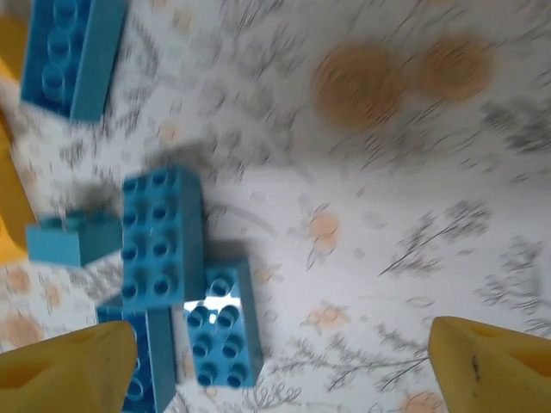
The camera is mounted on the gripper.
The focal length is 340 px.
Operator: Less than 300 millimeters from the camera: is that where the surface at (178, 298) is? Write 1 for yes and 0 for no.
Robot: 1
Operator: Which one is closer up, the surface at (74, 376) or the surface at (365, 326)? Reply in plain English.
Robot: Going with the surface at (74, 376).
Operator: Which is farther away in this picture, the surface at (256, 263) or the surface at (497, 87)? Reply in plain English.
Robot: Probably the surface at (256, 263).
Operator: What is the depth value of the surface at (276, 360)? I need it in millimetres. Reply in plain English.
Robot: Looks like 184 millimeters.
Operator: What's the camera depth reading for the surface at (320, 177)? I need it in millimetres. Reply in plain English.
Robot: Depth: 161 millimeters.
Operator: need distance the surface at (74, 376) to the surface at (256, 263)
I need it in millimetres. Reply in plain English.
Robot: roughly 114 millimeters
